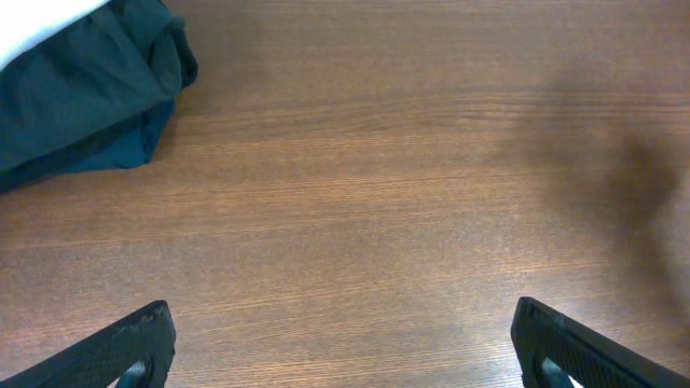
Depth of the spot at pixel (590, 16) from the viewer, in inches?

Approx. 18.8 inches

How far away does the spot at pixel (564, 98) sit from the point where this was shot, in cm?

Approx. 42.4 centimeters

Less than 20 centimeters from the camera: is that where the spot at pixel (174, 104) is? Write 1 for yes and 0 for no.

0

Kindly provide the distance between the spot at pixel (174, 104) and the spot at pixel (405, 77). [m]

Approx. 0.259 meters

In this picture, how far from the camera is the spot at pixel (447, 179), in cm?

Approx. 37.4 centimeters

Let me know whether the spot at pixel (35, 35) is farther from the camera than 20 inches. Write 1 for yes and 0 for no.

0

